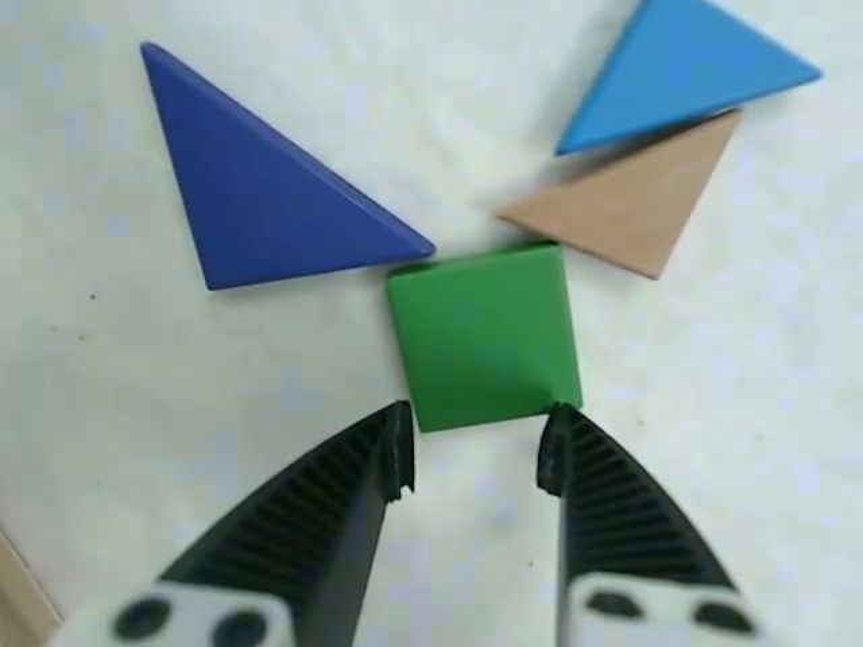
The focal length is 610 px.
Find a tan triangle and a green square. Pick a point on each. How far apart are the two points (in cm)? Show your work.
Tan triangle: at (629, 202), depth ≈ 11.2 cm
Green square: at (486, 329), depth ≈ 12.2 cm
Difference in the image plane ≈ 3.5 cm
Depth difference = 12.2 - 11.2 = 1.0 cm
Straight-line distance = √(difference in the image plane² + depth difference²) = √(3.5² + 1.0²) = 3.6 cm
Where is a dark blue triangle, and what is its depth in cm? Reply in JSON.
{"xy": [258, 190], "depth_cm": 11.7}
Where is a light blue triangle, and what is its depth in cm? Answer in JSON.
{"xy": [674, 68], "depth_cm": 10.4}
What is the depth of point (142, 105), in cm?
12.2
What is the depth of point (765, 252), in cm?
12.2
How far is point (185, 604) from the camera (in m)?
0.07
